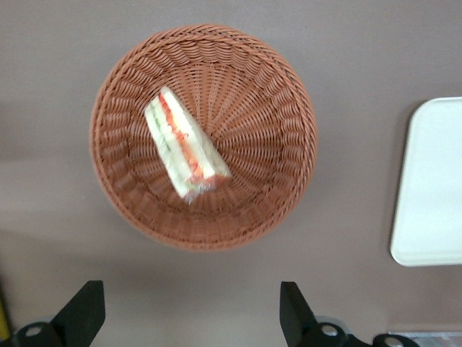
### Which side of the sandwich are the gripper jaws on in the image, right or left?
right

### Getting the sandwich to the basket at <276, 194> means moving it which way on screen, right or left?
right

